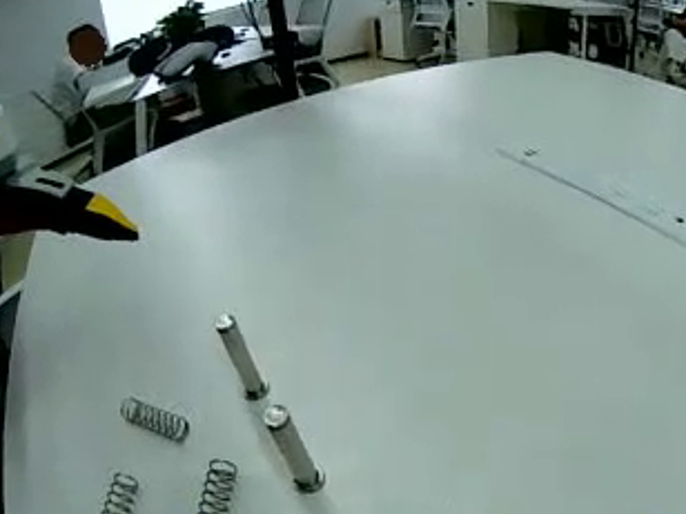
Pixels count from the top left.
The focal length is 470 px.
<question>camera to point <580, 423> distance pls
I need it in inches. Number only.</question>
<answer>8.6</answer>
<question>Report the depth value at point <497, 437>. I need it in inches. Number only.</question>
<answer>8.8</answer>
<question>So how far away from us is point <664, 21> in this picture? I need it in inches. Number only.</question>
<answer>124.1</answer>
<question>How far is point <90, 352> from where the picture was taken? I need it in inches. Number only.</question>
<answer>13.6</answer>
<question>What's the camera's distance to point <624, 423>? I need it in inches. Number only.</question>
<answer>8.3</answer>
